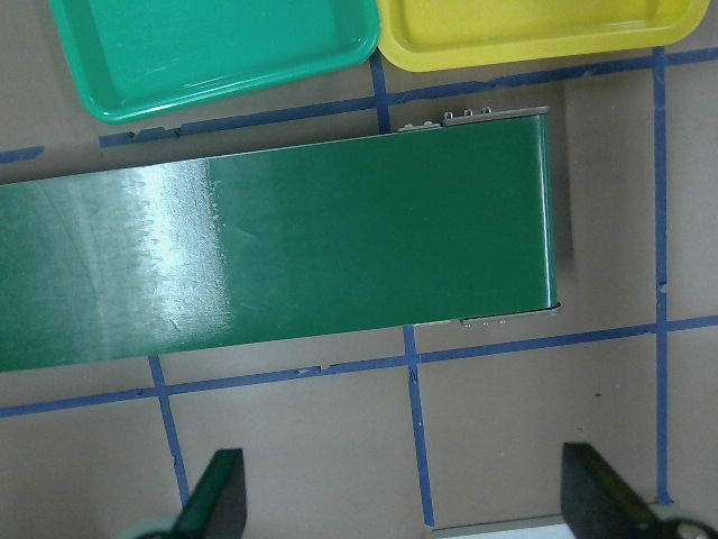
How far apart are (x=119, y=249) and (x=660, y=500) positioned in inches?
22.36

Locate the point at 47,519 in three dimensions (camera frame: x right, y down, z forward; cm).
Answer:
(-33.0, 26.3, 54.5)

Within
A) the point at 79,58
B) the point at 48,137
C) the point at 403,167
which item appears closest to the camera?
the point at 403,167

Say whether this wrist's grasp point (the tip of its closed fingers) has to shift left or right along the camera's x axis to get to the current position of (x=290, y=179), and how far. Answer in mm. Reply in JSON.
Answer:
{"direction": "left", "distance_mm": 65}

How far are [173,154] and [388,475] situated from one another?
371mm

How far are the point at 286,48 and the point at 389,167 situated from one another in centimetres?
14.3

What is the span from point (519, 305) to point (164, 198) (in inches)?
11.28

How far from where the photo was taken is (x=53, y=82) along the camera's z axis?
0.45 meters

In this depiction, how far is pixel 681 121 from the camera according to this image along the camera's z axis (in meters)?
0.45

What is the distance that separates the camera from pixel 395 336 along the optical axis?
1.620ft

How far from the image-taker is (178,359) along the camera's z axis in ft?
1.65

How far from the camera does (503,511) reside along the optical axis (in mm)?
535

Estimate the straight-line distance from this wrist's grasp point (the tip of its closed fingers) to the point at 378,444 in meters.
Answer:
0.38

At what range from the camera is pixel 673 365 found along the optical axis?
0.50m

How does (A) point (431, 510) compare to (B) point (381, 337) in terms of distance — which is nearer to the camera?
(B) point (381, 337)

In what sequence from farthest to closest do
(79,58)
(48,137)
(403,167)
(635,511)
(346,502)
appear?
(346,502)
(48,137)
(79,58)
(403,167)
(635,511)

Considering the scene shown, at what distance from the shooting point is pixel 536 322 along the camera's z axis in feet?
1.60

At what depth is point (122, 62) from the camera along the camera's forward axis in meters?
0.44

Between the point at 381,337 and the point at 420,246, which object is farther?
the point at 381,337

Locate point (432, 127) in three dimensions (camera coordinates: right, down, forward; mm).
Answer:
(52, -105, 384)

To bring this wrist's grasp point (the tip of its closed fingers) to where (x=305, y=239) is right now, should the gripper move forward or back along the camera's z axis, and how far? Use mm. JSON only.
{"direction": "forward", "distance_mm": 241}

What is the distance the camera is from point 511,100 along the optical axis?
0.45 metres

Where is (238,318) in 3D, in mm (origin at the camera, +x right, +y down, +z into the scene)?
(-98, 39, 414)

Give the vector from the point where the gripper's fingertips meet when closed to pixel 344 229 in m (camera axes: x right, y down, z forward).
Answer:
(-0.024, -0.088, 0.239)

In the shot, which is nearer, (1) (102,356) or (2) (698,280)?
(1) (102,356)

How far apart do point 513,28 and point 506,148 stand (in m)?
0.12

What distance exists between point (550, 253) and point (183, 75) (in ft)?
1.10
